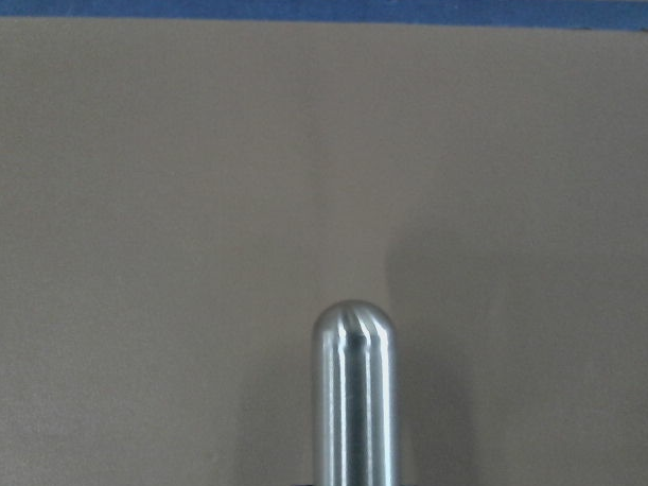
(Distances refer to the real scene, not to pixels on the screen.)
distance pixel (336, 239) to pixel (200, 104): 7 cm
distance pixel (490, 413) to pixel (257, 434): 9 cm
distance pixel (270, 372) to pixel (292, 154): 8 cm
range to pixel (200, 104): 17 cm
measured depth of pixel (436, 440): 18 cm
